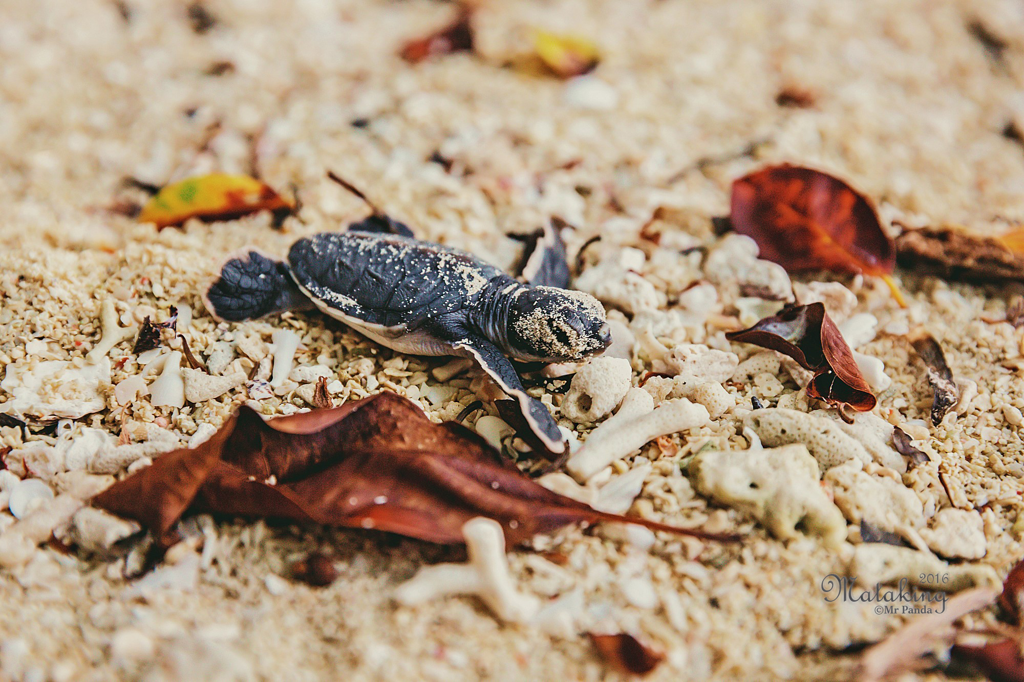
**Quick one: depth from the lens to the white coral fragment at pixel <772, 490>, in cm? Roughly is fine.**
13

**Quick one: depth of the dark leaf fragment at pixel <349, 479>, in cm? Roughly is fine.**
13

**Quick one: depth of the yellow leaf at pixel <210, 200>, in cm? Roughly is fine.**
18

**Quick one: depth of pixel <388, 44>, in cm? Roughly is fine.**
25

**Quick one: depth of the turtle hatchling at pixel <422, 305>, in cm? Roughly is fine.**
15

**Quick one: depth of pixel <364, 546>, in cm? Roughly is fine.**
13

